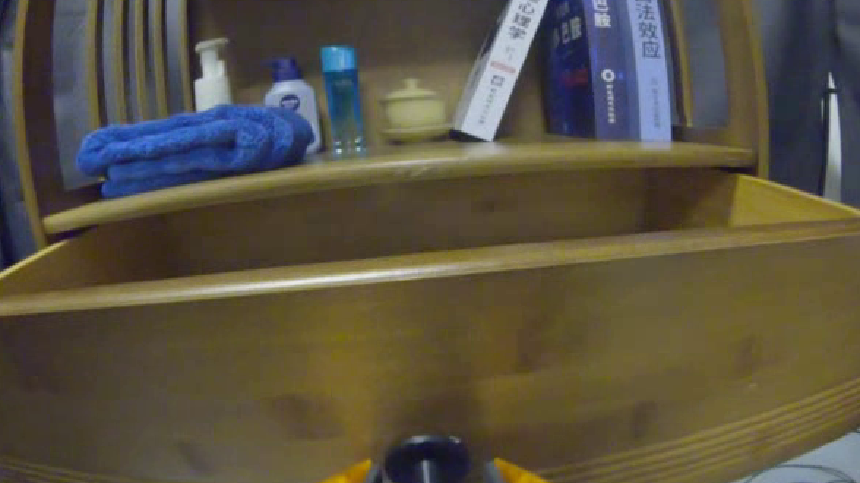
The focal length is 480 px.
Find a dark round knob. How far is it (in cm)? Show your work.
Location: (427, 463)
Opposite edges: (383, 465), (470, 465)
Apparent size = 470 − 383 = 87 px
Physical size ≈ 2.5 cm
Distance = focal length × physical size ÷ apparent size = 480 × 2.5 ÷ 87 = 13.8 cm
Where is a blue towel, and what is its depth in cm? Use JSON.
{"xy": [231, 141], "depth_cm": 30.9}
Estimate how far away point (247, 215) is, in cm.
38.9
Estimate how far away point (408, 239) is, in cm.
40.7
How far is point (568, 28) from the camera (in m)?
0.41
